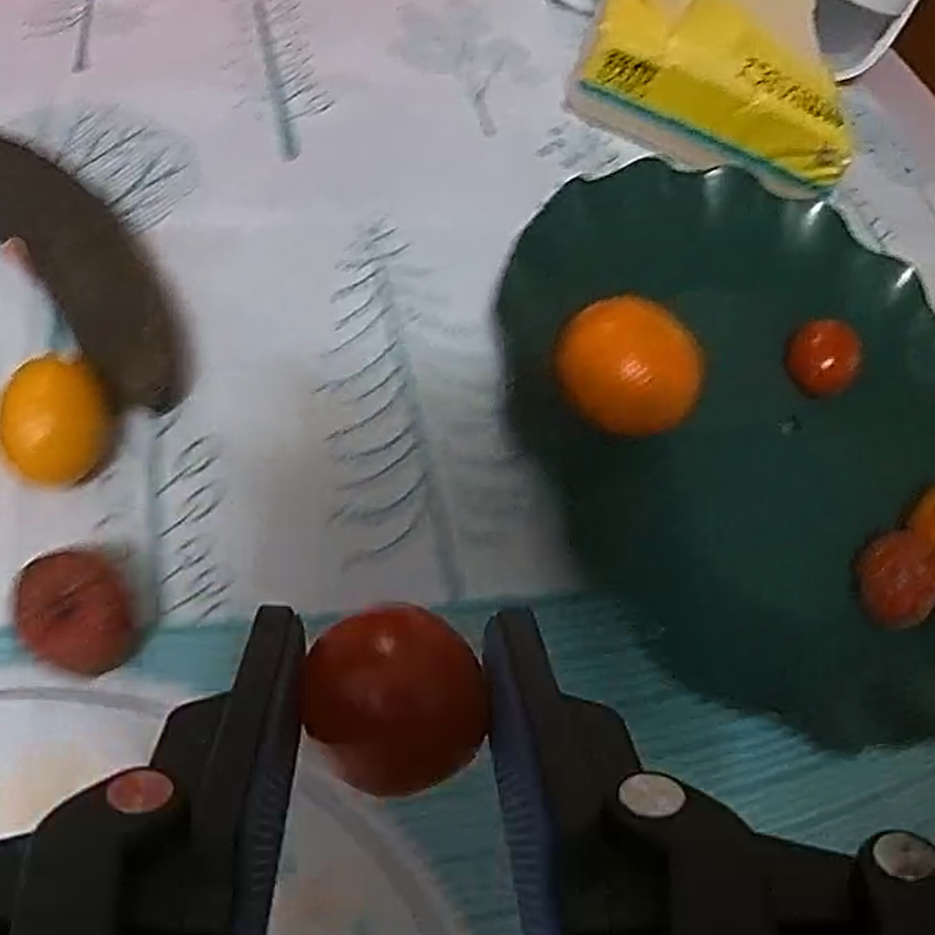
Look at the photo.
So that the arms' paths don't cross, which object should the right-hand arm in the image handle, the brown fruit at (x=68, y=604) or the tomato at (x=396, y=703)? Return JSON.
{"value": "the tomato"}
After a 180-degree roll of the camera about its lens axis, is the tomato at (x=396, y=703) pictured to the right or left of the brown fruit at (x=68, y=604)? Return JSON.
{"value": "left"}
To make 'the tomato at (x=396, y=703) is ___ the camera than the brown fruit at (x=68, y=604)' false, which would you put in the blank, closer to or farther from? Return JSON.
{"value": "farther from"}
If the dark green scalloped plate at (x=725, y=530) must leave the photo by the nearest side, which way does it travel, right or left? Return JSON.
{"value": "right"}
